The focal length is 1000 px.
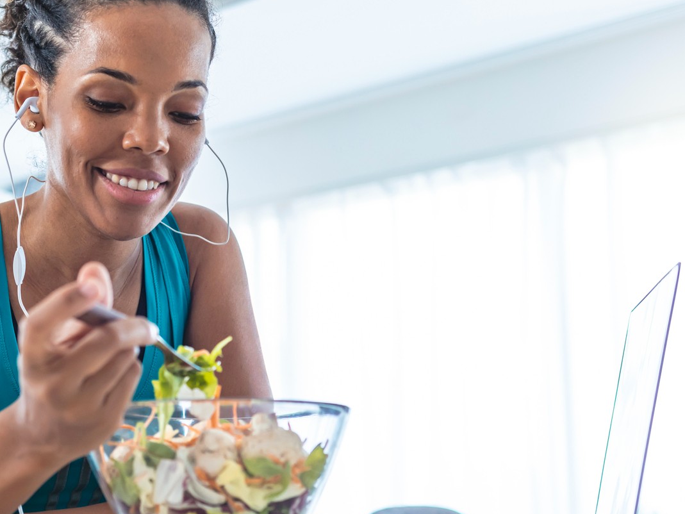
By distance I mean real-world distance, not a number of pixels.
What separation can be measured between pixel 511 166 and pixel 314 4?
4.35 feet

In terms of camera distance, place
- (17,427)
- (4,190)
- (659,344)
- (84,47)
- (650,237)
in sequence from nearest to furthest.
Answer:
(17,427) → (659,344) → (84,47) → (650,237) → (4,190)

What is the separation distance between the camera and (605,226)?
15.6 ft

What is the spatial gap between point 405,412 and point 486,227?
1.01m

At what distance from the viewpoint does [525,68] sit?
5.09 meters

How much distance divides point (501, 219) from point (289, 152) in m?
1.42

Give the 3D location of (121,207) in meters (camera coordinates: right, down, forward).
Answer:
(-0.27, -0.06, 1.22)

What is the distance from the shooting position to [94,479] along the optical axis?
1268 millimetres

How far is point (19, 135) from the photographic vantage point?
17.9ft

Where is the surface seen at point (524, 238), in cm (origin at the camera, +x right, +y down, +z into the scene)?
(86, -9, 495)

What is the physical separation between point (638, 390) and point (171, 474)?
447 millimetres

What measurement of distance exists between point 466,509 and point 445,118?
6.44 feet

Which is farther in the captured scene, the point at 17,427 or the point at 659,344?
the point at 659,344

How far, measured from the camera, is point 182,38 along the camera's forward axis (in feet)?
3.92

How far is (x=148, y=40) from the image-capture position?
117 cm

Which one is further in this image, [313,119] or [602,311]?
[313,119]

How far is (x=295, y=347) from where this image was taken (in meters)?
5.59

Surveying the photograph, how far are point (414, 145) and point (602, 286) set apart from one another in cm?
126

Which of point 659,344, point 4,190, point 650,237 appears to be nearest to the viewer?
point 659,344

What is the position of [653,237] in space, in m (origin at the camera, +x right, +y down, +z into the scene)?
(1.37, -0.08, 4.63)

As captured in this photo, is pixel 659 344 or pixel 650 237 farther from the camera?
pixel 650 237

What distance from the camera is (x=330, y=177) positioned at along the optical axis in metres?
5.65

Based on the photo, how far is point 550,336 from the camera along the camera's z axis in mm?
4786
